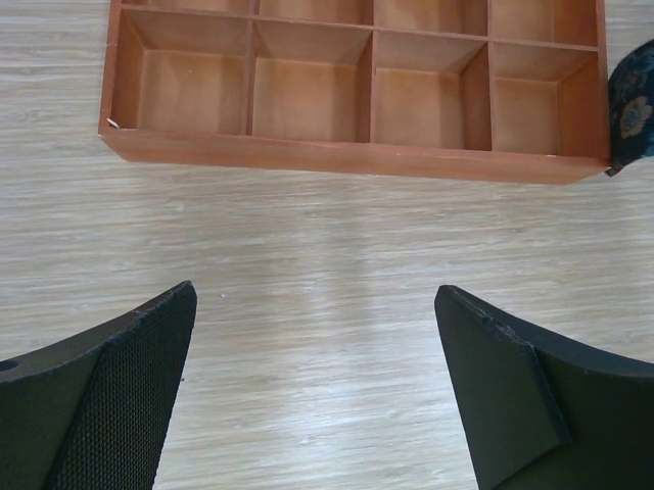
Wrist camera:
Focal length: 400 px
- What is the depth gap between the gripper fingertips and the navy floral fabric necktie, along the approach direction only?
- 17.3 cm
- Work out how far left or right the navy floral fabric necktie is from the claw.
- 20.8 cm right
